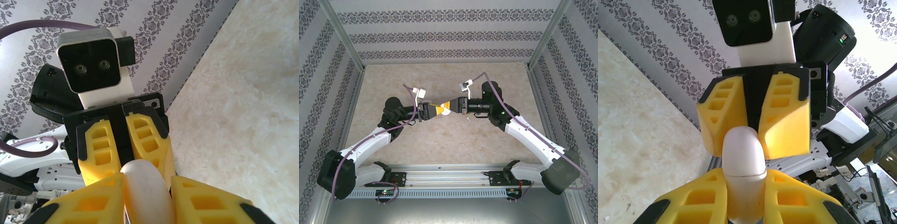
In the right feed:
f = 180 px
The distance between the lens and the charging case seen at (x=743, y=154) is 81 mm.
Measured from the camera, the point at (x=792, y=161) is 456 mm away.
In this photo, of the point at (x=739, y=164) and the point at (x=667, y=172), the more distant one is the point at (x=667, y=172).
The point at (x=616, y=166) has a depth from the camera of 358 mm.
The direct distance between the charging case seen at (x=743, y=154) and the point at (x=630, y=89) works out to 573 mm.
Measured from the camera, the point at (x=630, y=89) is 537 mm away.
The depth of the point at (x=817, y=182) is 1365 mm.
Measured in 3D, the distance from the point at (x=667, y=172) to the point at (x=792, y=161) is 311 mm.
